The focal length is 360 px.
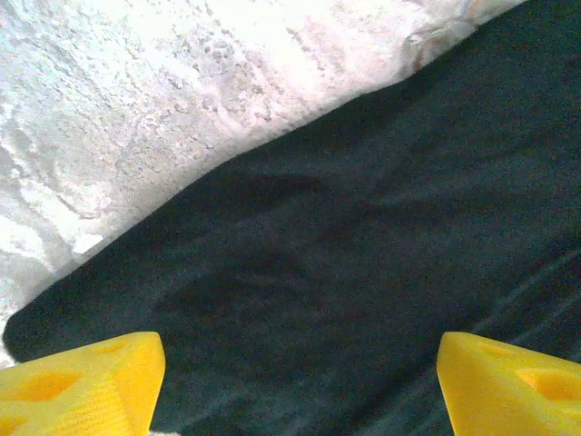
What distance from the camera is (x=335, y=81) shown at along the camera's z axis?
0.417ft

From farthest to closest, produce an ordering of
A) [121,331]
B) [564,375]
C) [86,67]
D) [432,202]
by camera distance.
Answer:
[432,202]
[121,331]
[86,67]
[564,375]

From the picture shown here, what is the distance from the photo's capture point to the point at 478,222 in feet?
0.527

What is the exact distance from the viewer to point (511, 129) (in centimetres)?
14.8

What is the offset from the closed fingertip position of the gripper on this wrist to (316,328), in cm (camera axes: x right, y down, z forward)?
(0.8, 1.4, 6.6)

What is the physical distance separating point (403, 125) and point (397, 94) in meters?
0.012

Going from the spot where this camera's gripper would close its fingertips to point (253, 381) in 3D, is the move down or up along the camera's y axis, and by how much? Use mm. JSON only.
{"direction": "down", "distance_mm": 37}

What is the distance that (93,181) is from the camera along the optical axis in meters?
0.121

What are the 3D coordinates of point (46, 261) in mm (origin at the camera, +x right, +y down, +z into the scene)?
(-89, 15, 127)

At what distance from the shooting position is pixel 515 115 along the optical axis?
14.6 cm

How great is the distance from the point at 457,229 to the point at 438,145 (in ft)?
0.133

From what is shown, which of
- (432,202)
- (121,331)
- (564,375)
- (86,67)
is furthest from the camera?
(432,202)

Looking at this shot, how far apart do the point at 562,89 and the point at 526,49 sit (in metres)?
0.026

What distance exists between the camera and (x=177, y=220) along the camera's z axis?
0.129m

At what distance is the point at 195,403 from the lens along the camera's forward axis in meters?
0.153

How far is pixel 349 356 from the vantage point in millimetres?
168

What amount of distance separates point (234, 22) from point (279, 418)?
0.547ft

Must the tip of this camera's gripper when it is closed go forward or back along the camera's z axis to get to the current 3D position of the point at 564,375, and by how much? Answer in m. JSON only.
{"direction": "back", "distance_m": 0.024}

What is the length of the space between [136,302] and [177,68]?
8.4cm

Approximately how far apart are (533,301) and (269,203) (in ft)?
0.487

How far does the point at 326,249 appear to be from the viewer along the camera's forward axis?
0.148 m

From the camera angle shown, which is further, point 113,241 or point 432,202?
point 432,202

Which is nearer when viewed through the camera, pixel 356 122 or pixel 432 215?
pixel 356 122

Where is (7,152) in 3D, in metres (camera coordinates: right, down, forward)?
(-0.092, -0.021, 0.112)

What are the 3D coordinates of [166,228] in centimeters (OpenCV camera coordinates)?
(-4.6, 0.4, 12.9)

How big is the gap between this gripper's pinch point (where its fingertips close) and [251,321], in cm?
6.0

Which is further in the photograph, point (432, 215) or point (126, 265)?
point (432, 215)
